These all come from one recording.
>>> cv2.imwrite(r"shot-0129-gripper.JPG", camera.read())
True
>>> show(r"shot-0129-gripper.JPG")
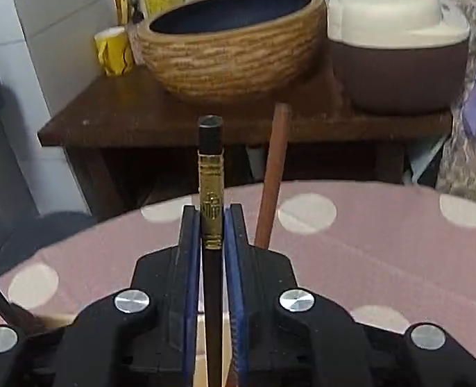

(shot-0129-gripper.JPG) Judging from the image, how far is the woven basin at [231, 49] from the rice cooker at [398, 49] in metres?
0.266
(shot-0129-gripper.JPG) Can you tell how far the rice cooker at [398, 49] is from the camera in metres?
0.537
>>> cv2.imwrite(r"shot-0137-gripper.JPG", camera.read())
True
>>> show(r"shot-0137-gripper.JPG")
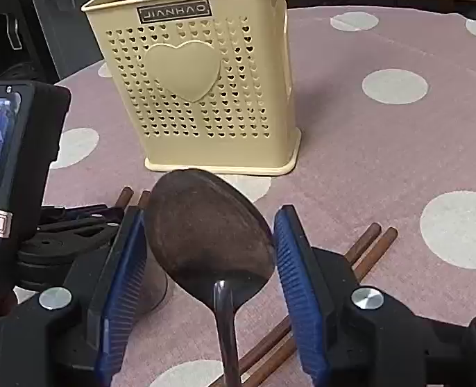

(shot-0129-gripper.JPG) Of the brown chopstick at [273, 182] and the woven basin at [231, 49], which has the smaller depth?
brown chopstick
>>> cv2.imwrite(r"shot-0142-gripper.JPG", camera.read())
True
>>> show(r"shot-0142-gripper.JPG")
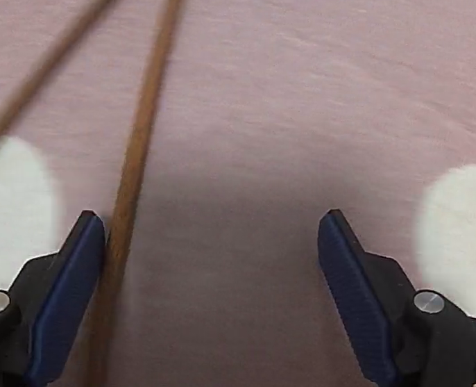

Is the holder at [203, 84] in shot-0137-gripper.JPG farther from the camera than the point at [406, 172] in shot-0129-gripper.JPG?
No.
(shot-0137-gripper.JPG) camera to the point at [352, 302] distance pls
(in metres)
0.081
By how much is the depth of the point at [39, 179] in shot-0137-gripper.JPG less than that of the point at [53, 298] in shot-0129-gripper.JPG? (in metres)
0.253
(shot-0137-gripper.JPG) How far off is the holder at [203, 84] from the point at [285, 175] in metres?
0.097
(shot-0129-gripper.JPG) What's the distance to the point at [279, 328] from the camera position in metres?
0.080
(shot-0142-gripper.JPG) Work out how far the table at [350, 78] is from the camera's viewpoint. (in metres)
0.160
